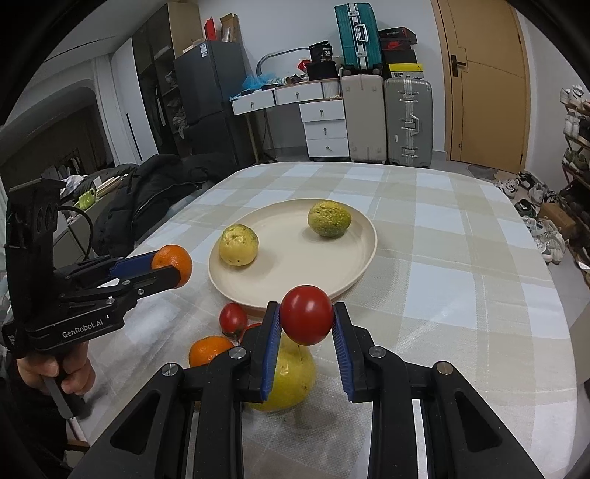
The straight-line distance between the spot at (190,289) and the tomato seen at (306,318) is 21.2 cm.
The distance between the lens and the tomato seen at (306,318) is 10.7 cm.
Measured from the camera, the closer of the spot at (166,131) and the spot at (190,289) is the spot at (190,289).
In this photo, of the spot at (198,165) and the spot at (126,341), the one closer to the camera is the spot at (126,341).
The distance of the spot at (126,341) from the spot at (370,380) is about 28.7 cm.
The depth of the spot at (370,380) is 6.7 cm.
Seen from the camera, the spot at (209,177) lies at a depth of 85.2 cm.
